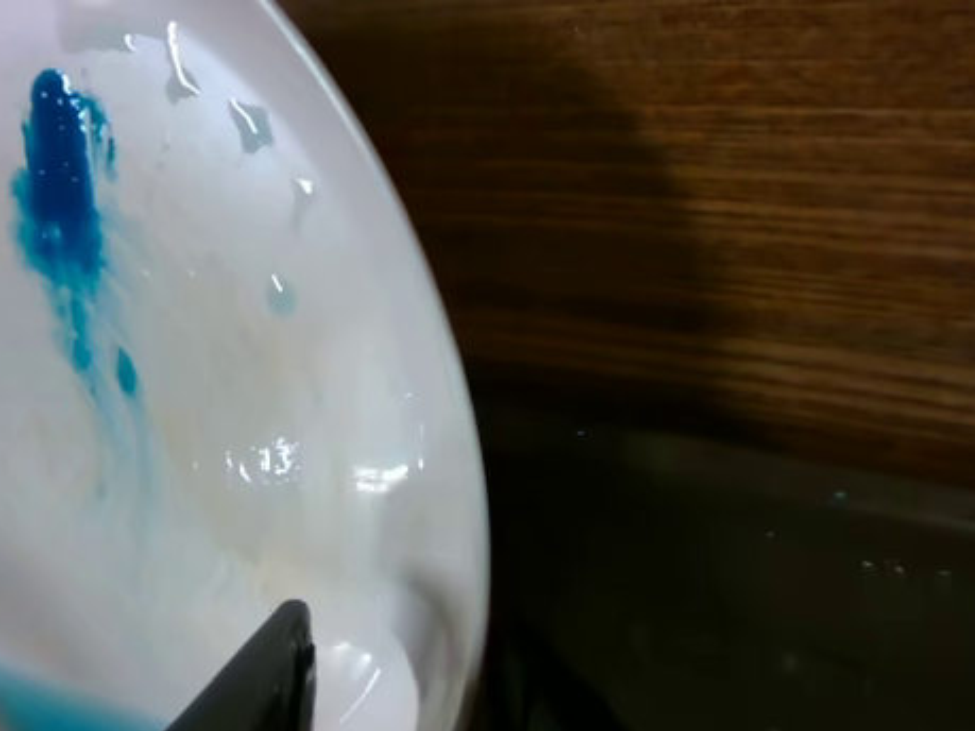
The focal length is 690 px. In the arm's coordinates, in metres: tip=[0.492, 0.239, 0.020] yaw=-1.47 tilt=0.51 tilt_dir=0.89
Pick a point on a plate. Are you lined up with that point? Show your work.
Plate: pixel (47, 426)
Spot straight below the gripper: (417, 614)
Error right in the image: about -0.076 m
Error up in the image: about 0.024 m
Image right, in the arm's axes = (cos(yaw), sin(yaw)) = (cos(-1.47), sin(-1.47)) = (0.101, -0.995)
Image up, in the arm's axes = (-sin(yaw), cos(yaw)) = (0.995, 0.101)
Move = error right * image right + error up * image up = -0.076 * (0.101, -0.995) + 0.024 * (0.995, 0.101) = (0.016, 0.078) m
Goal = tip + move = (0.492, 0.239) + (0.016, 0.078) = (0.508, 0.317) m
Length of the move = sqrt(0.016^2 + 0.078^2) = 0.080 m
Lined up (within 0.02 m)? 0.080 >= 0.02, so no
